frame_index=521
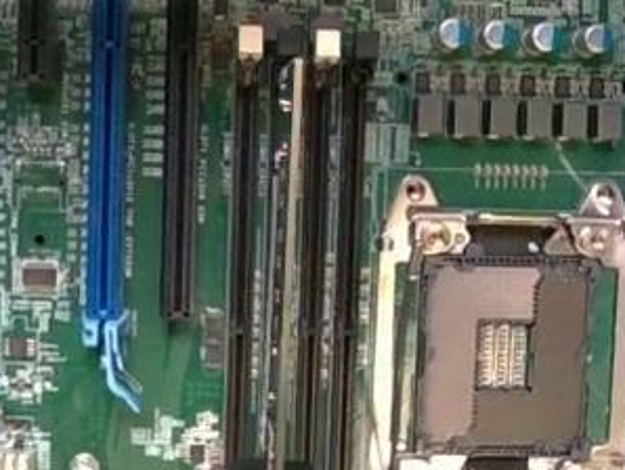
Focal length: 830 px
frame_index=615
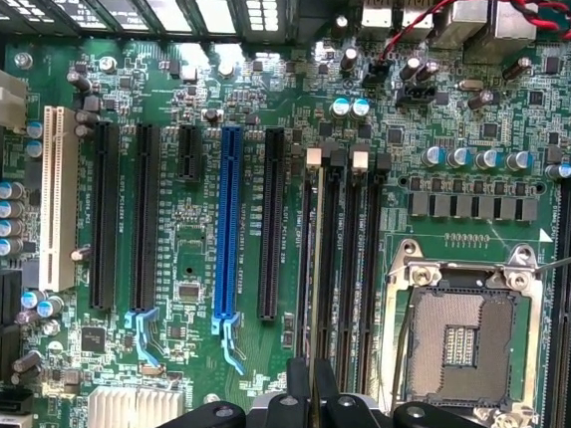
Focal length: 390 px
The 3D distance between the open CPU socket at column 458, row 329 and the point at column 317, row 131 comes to 4.7 in.
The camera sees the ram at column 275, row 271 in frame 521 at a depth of 9.4 in.
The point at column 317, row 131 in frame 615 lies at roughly 7.6 in from the camera.
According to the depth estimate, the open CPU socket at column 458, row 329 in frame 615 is 7.5 in from the camera.
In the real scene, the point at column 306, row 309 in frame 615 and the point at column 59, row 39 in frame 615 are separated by 7.1 in, point to point.
